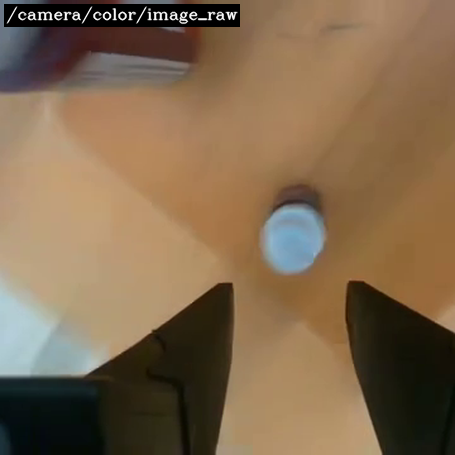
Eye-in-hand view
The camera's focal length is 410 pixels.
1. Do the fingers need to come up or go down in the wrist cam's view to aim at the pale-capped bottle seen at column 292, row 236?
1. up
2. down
1.
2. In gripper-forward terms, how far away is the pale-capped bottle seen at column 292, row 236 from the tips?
1.0 centimetres
